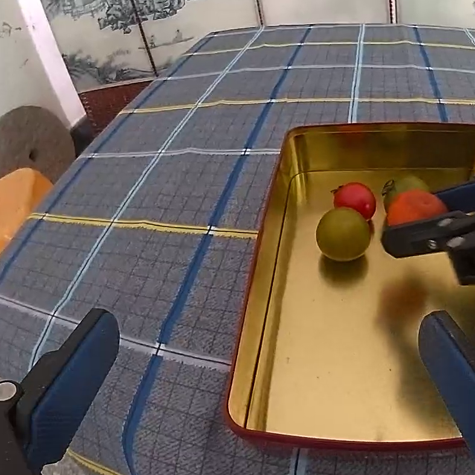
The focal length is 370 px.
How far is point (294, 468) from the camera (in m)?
0.162
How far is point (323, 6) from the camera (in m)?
1.014
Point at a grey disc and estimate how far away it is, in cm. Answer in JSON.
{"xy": [32, 138], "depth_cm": 136.4}
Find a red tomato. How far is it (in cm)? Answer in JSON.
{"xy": [354, 195], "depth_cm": 26.3}
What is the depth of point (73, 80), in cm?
155.1
